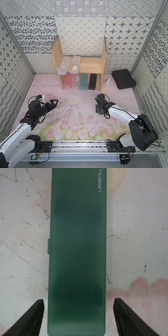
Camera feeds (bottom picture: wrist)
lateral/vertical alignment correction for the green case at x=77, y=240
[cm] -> Adjust 0.2 centimeters left and 4.7 centimeters up.
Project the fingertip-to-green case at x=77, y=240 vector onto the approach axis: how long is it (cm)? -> Approximately 4.3 centimeters.
